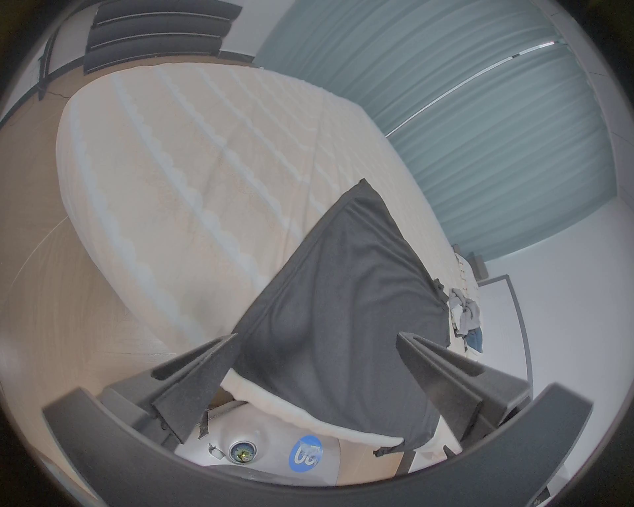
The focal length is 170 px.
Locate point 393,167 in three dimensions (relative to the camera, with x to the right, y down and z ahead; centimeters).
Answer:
(38.7, -42.4, 74.6)

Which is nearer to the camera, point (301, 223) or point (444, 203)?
point (301, 223)

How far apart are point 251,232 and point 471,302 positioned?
94.9 cm

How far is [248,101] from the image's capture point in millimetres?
239

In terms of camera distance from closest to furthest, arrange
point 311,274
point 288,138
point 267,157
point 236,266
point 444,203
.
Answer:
point 236,266 → point 311,274 → point 267,157 → point 288,138 → point 444,203

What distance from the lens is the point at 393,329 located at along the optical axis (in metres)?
0.271

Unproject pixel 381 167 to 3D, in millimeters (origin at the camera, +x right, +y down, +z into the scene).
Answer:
(251, -325, 584)

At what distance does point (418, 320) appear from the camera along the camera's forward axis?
350mm

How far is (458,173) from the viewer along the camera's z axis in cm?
114.3

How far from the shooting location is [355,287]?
9.34 inches

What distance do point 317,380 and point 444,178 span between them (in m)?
1.772

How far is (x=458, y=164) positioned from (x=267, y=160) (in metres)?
1.695

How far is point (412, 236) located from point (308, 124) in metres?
0.454

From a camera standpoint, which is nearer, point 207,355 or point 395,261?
point 207,355

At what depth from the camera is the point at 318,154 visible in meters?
0.313

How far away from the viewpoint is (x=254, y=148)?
0.211m

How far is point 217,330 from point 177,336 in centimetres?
3.4

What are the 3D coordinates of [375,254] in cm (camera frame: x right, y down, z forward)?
(11.1, 0.3, 30.3)

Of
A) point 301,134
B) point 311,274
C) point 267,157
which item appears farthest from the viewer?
point 301,134

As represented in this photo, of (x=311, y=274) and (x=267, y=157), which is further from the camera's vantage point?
(x=267, y=157)

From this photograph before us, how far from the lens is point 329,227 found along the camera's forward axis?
24.6 cm

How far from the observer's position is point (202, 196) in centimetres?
14.5

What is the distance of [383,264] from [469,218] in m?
1.756
